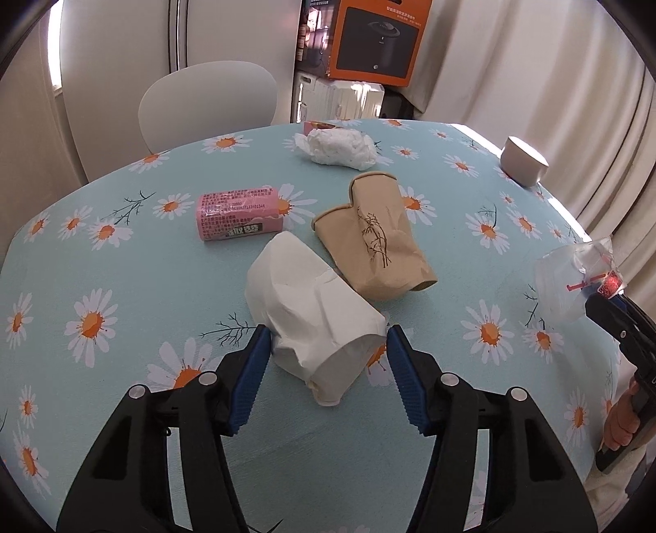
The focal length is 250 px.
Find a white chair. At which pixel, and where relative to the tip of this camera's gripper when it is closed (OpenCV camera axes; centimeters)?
(209, 98), offset (-31.3, -48.2, 37.8)

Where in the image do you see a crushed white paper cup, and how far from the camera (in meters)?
(311, 303), 0.111 meters

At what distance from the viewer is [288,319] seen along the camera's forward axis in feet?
0.358

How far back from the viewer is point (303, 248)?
0.126 meters

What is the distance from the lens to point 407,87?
0.972 metres

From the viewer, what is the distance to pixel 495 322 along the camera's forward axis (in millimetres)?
169

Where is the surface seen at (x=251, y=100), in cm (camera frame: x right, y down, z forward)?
(-21.1, -46.3, 56.8)

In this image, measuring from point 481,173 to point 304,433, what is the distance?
0.427 m

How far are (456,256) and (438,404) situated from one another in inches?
6.68

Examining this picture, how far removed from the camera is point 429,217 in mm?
234

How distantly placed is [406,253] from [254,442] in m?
0.134

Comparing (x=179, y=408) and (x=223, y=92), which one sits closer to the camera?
(x=179, y=408)

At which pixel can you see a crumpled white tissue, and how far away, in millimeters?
(338, 147), 240 millimeters

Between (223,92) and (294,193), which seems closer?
(294,193)

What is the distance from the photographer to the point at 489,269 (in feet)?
0.670

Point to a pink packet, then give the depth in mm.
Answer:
(238,215), 165 mm

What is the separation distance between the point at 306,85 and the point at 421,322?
1.075m

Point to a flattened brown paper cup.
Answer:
(377,242)

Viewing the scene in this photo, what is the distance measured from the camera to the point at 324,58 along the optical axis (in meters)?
0.685

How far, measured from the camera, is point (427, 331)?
15.8 centimetres

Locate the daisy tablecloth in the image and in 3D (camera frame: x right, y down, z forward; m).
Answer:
[123,266], at (-0.162, 0.000, 0.153)

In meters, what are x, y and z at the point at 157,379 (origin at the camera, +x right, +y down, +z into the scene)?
(-0.100, 0.066, 0.113)

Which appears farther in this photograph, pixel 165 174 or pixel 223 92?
pixel 223 92
